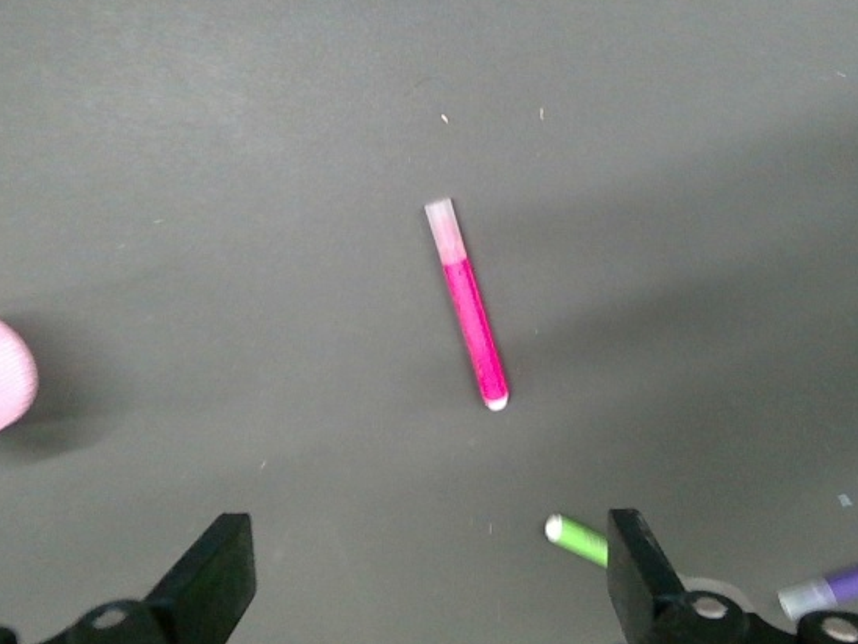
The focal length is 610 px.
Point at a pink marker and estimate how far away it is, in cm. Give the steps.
Position in the image: (457, 268)
Endpoints: (437, 200), (499, 409)
Size in pixels = sqrt((499 - 437)^2 + (409 - 200)^2) = 218 px
Actual size ≈ 13.5 cm
Depth = focal length * actual size / size in pixels = 610 * 13.5 / 218 = 37.8 cm
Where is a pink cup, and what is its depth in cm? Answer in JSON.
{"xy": [2, 378], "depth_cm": 36.2}
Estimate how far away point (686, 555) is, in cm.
43.7
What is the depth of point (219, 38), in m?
0.323
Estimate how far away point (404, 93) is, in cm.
33.6
